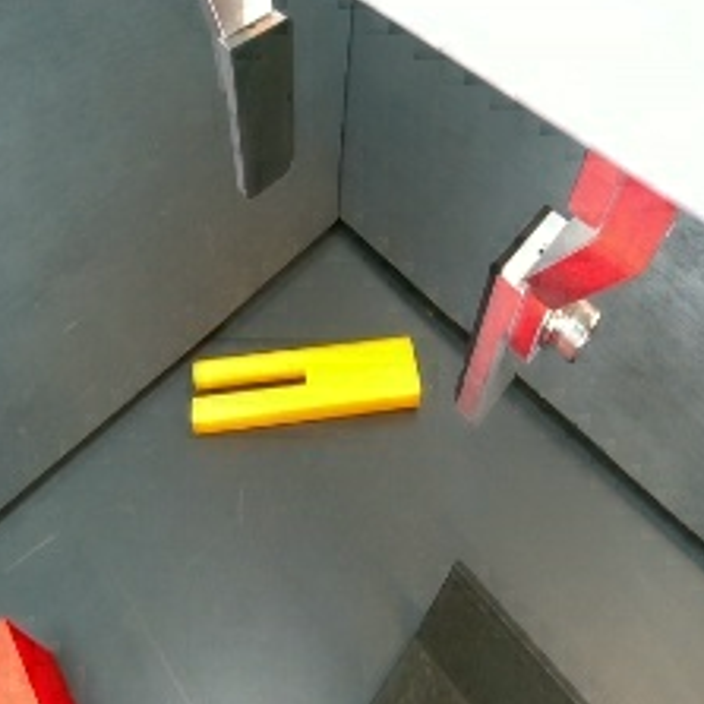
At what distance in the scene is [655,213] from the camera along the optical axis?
0.089m

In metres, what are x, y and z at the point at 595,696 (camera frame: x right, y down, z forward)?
(0.127, 0.135, 0.259)

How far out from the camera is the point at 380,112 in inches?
15.67

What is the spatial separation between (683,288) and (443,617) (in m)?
0.205

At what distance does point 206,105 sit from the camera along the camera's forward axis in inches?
13.54

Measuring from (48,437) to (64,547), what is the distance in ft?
0.173

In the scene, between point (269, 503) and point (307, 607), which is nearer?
point (307, 607)

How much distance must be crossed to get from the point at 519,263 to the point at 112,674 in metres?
0.257

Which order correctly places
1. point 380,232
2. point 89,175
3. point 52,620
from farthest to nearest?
point 380,232
point 89,175
point 52,620

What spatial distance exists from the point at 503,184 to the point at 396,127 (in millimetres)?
93

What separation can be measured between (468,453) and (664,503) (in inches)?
4.54

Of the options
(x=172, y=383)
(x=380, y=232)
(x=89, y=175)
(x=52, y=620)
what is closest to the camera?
(x=52, y=620)

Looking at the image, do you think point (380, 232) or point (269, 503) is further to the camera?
point (380, 232)

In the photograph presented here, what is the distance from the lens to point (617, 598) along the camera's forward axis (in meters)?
0.284

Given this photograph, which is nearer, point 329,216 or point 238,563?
point 238,563

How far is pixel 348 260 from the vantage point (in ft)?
1.324

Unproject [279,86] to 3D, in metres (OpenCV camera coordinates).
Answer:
(-0.022, -0.059, 0.147)

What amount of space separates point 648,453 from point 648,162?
0.288 metres

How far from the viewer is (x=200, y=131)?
342 mm

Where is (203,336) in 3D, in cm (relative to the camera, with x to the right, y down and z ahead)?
(-10.6, -0.8, 35.0)

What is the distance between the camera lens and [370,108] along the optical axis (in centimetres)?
40.2

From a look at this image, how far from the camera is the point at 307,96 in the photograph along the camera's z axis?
0.390m

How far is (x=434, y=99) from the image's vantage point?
37.8 cm
